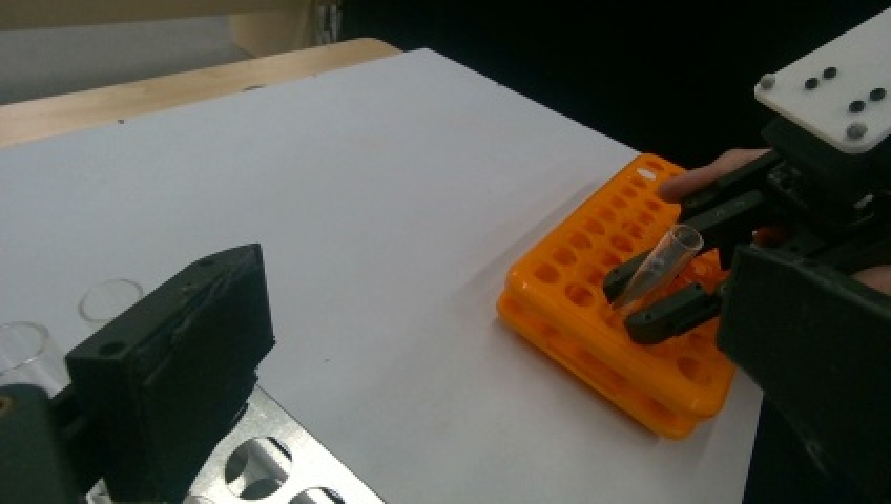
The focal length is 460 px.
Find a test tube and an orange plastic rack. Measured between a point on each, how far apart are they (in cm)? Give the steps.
Test tube: pixel (679, 246), depth: about 21.2 cm
Orange plastic rack: pixel (662, 381), depth: about 22.1 cm
Gap across the image: about 6.6 cm
Depth gap = 22.1 - 21.2 = 0.9 cm
Distance = sqrt(gap across the image^2 + depth gap^2) = sqrt(6.6^2 + 0.9^2) = 6.7 cm
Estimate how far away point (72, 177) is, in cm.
31.1
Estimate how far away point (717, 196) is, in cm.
24.0
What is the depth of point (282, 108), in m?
0.44
